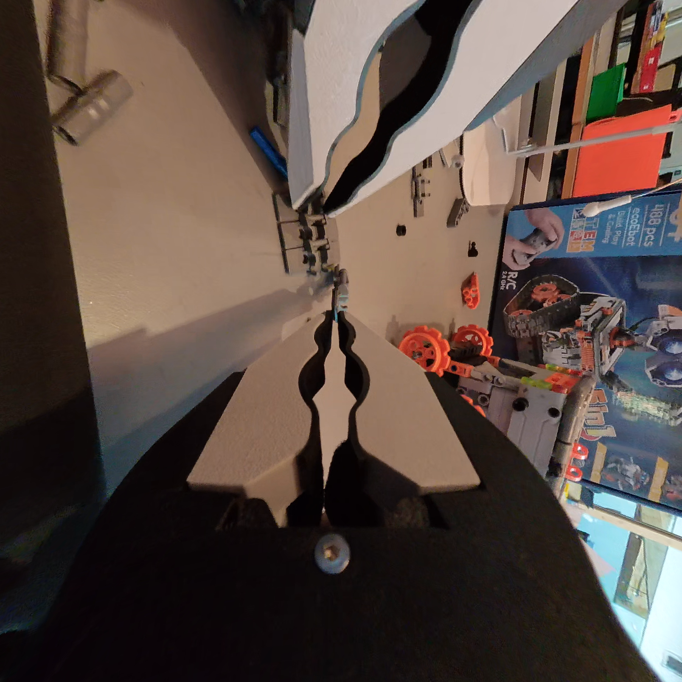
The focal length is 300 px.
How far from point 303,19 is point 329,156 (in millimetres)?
39

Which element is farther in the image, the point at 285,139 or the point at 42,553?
the point at 285,139

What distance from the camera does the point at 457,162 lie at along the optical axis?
0.254m

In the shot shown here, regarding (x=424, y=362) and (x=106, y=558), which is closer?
(x=106, y=558)

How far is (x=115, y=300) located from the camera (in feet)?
0.325

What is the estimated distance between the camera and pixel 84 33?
3.22 inches

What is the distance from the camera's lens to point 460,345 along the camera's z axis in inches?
10.08

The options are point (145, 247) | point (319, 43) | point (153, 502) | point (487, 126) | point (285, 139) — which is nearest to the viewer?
point (153, 502)

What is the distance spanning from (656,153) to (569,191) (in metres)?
0.283

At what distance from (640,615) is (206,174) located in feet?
23.572

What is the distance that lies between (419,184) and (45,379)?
22.7 centimetres

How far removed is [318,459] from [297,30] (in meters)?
0.174

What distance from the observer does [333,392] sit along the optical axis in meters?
0.189

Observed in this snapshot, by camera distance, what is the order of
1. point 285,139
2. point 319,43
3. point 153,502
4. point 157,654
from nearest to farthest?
point 157,654, point 153,502, point 319,43, point 285,139

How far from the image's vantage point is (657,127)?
0.794 ft

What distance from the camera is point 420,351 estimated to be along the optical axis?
21.5 cm

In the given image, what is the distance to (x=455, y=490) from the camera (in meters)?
0.063

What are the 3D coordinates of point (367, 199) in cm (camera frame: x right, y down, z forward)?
(1.7, -8.7, 18.7)

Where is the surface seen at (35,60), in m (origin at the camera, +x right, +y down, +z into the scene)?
(-0.072, -0.067, 0.072)

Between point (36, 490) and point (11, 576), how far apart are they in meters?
0.021

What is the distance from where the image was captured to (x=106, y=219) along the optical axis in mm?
94

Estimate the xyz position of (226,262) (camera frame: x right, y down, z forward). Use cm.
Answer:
(-4.7, -3.3, 12.6)

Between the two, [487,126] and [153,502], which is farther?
[487,126]
